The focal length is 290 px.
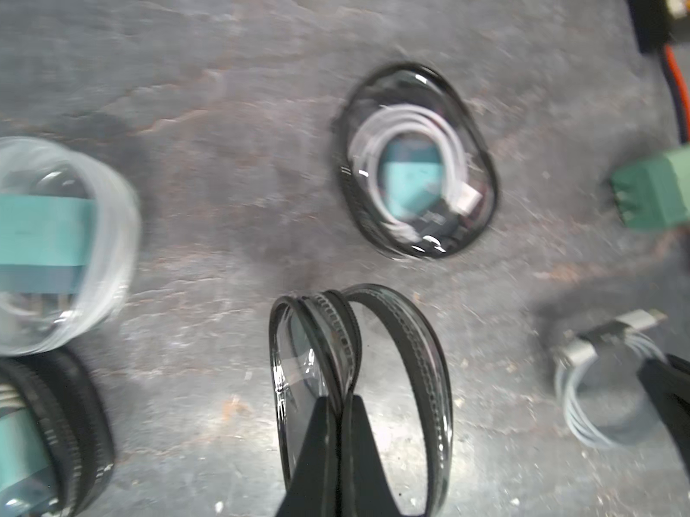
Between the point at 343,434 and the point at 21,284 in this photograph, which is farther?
the point at 21,284

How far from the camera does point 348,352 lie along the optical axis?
99 mm

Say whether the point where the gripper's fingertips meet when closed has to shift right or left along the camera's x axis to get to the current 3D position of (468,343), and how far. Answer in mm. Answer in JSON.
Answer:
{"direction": "right", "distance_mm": 86}

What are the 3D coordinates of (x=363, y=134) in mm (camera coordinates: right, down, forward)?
(10, -65, 159)

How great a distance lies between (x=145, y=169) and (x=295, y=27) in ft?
0.421

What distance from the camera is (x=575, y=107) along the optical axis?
20.6 cm

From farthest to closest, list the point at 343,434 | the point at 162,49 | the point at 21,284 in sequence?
the point at 162,49 → the point at 21,284 → the point at 343,434

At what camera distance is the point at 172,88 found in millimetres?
177

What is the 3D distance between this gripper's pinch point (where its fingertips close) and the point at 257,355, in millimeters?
104

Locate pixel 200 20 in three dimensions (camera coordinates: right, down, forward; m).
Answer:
(-0.092, -0.142, 0.178)

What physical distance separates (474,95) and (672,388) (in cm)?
19.9

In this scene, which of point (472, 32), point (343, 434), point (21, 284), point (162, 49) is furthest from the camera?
point (472, 32)

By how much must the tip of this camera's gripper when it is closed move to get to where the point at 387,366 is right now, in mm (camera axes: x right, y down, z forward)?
(31, 19, 99)

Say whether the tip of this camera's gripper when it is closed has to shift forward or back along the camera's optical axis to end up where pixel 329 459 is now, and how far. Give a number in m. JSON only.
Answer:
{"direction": "back", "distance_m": 0.027}

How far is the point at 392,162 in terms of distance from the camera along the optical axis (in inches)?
6.53

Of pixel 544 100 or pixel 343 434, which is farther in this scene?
pixel 544 100

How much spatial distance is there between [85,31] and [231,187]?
0.126 m

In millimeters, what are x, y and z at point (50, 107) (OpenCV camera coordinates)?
(-181, -86, 169)

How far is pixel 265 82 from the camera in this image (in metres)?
0.183

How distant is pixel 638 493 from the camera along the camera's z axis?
0.710 ft

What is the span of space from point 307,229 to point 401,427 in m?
0.138

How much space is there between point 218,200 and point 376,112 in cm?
10.8

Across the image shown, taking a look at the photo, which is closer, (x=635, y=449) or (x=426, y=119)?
(x=426, y=119)

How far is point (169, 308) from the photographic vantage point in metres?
0.179

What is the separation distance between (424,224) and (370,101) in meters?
0.069

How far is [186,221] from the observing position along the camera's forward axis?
17.9cm

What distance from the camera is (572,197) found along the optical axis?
20.7 cm
